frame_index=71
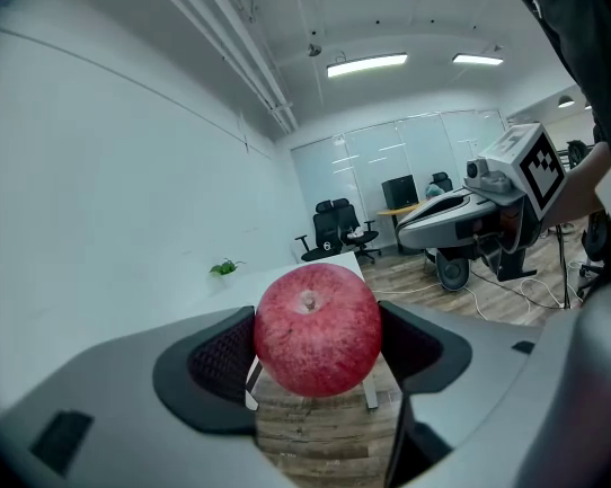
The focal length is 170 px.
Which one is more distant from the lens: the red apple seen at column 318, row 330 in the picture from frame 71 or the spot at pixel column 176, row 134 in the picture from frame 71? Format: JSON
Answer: {"answer": "spot at pixel column 176, row 134 in the picture from frame 71"}
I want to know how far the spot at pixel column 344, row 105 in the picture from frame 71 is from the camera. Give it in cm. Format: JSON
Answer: {"answer_cm": 266}
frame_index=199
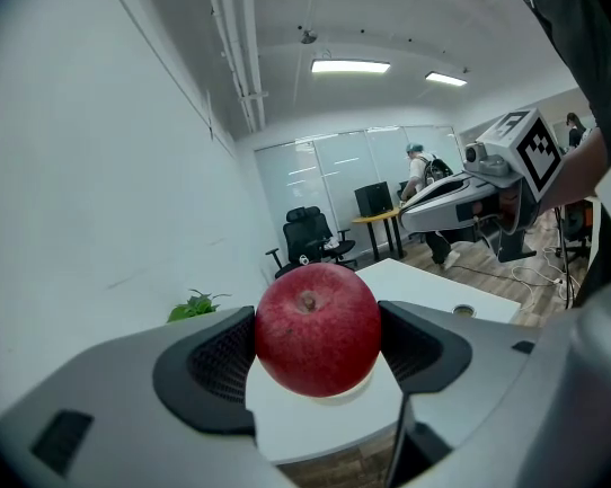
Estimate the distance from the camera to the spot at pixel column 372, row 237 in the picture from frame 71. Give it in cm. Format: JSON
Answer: {"answer_cm": 267}
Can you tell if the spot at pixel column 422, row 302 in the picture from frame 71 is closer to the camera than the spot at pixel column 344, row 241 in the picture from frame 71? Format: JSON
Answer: {"answer": true}
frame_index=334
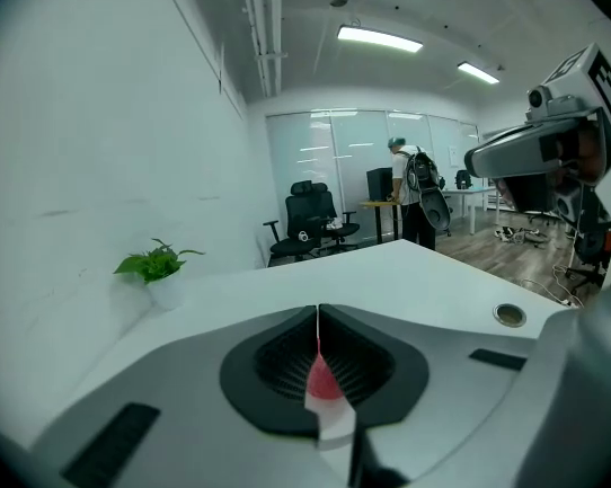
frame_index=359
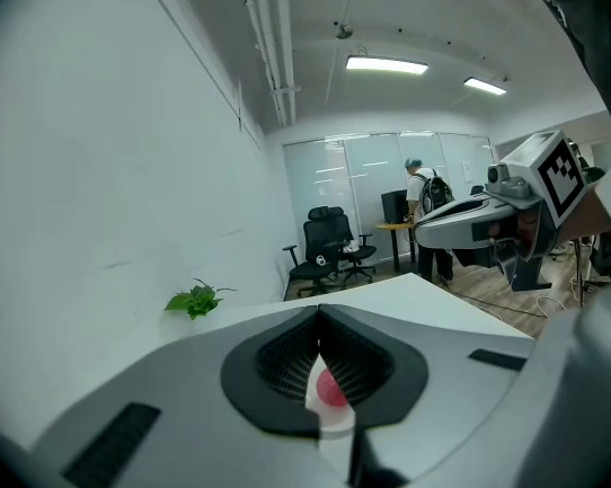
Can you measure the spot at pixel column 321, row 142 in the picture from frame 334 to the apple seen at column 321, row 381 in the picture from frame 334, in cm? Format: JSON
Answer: {"answer_cm": 299}
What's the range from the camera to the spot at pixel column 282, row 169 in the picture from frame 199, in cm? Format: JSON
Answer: {"answer_cm": 279}
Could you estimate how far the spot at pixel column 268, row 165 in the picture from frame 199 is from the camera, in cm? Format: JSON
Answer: {"answer_cm": 274}
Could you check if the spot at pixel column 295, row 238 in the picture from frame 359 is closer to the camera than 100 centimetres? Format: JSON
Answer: {"answer": false}
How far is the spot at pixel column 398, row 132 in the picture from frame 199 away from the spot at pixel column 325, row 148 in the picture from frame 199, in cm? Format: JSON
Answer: {"answer_cm": 182}
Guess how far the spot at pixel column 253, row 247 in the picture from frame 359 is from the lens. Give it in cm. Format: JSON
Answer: {"answer_cm": 144}
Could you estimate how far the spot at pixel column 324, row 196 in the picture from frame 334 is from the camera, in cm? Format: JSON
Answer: {"answer_cm": 266}
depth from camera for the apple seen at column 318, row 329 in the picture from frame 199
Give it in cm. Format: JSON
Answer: {"answer_cm": 7}
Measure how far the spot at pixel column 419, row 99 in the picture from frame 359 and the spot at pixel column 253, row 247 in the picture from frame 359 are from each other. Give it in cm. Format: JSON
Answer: {"answer_cm": 430}
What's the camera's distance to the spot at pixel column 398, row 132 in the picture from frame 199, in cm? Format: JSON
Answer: {"answer_cm": 296}
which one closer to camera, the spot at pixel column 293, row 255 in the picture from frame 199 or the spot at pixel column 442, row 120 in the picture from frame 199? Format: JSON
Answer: {"answer": "spot at pixel column 293, row 255 in the picture from frame 199"}
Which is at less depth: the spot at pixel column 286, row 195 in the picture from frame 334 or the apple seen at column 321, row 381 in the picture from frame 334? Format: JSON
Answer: {"answer": "apple seen at column 321, row 381 in the picture from frame 334"}
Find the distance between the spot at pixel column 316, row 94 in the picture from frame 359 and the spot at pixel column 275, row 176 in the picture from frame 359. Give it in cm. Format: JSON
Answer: {"answer_cm": 177}
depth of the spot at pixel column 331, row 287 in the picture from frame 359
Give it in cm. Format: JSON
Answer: {"answer_cm": 237}
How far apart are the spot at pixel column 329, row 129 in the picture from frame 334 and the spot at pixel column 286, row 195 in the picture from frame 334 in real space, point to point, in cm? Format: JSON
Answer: {"answer_cm": 136}
